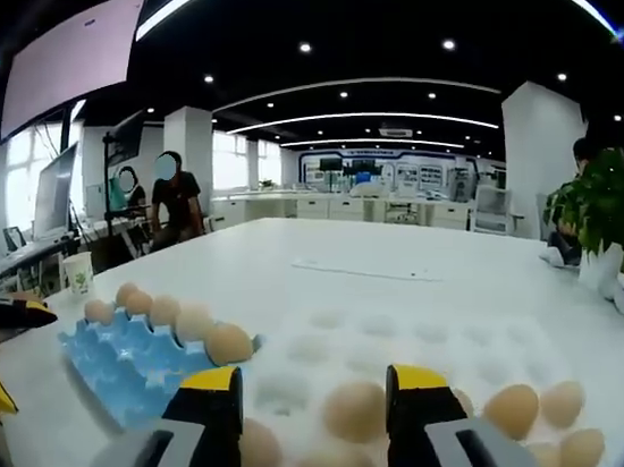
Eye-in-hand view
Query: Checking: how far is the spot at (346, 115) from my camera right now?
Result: 15.9 feet
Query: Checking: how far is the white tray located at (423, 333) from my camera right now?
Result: 0.6 feet
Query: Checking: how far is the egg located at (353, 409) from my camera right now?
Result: 0.4 feet
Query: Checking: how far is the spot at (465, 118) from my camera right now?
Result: 13.0 feet
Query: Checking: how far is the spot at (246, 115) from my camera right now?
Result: 16.3 feet
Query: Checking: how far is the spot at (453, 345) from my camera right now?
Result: 0.6 feet
